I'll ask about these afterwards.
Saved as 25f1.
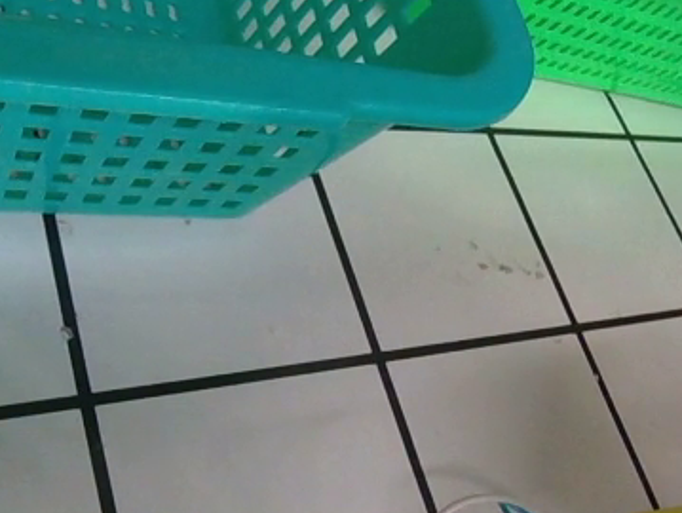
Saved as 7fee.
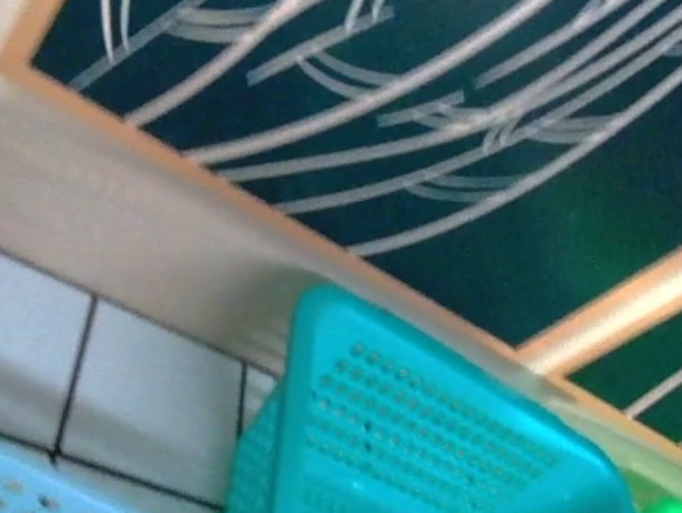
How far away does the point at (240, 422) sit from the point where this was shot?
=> Approx. 16.8 inches.
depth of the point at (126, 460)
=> Approx. 14.4 inches.
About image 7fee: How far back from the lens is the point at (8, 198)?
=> Approx. 14.3 inches.
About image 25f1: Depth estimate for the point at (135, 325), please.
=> Approx. 8.8 inches.
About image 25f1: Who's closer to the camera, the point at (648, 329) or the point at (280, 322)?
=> The point at (280, 322).
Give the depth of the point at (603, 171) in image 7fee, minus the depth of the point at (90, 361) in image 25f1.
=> 5.8 inches.
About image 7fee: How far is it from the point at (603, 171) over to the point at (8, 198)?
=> Approx. 11.2 inches.
